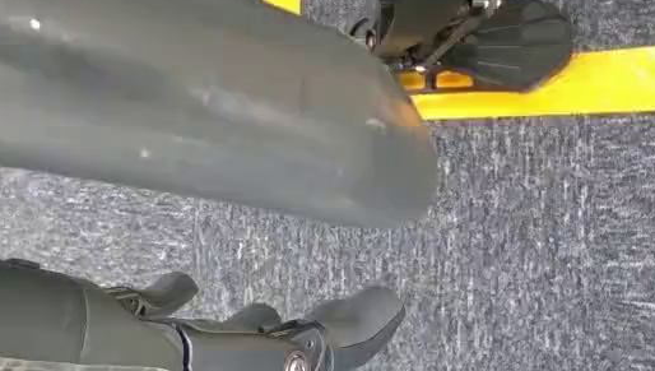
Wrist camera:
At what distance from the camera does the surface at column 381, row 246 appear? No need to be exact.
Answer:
0.64 meters
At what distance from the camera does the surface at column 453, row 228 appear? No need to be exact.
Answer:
0.60 meters
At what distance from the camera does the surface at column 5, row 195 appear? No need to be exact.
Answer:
0.93 meters
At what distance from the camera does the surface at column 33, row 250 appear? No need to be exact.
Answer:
0.89 meters
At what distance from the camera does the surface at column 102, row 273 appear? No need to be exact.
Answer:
0.82 meters
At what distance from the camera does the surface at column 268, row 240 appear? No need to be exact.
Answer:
0.70 meters
